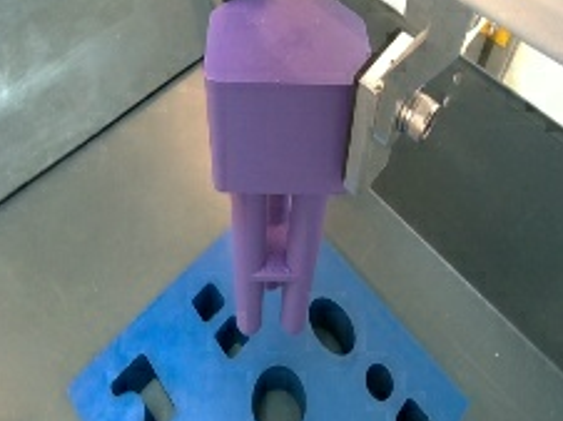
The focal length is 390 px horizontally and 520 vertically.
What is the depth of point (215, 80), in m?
0.122
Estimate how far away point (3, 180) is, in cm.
44.3
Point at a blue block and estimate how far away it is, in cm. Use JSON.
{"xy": [377, 409], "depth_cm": 30.2}
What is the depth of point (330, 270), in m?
0.357
